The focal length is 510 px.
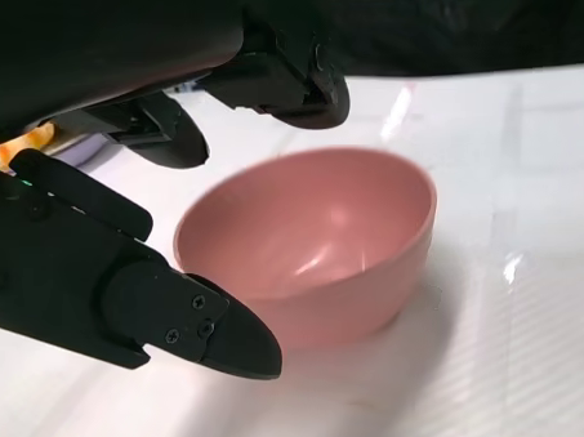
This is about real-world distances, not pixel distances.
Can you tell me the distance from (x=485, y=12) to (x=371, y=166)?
509 millimetres

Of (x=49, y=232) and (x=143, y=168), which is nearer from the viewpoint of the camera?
(x=49, y=232)

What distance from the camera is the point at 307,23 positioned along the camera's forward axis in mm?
113

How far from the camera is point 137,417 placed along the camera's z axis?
0.226 metres

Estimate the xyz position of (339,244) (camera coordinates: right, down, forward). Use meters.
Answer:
(0.025, 0.013, 0.273)

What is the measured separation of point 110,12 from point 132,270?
0.161 ft

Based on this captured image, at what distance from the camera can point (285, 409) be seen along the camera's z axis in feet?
0.704

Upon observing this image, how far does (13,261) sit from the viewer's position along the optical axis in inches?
3.26

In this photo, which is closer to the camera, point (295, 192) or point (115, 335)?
point (115, 335)

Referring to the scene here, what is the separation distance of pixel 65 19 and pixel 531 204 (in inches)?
11.15

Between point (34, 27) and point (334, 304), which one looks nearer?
point (34, 27)

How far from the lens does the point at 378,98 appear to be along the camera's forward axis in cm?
46.6

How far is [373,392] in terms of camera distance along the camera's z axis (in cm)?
21.3

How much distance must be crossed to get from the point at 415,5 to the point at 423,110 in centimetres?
33.4

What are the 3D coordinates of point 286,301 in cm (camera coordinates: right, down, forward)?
(-0.2, 3.0, 18.8)

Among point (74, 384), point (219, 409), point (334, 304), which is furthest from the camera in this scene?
point (74, 384)

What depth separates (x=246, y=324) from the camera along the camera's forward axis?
11.7cm

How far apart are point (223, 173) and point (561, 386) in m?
0.279

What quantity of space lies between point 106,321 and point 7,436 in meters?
0.185

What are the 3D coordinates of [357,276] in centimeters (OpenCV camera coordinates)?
(2.3, 2.1, 18.7)

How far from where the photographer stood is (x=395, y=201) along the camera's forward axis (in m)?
0.257

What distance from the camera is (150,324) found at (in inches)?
3.97

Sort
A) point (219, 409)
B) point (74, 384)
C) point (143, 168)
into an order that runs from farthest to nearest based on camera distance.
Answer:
point (143, 168)
point (74, 384)
point (219, 409)
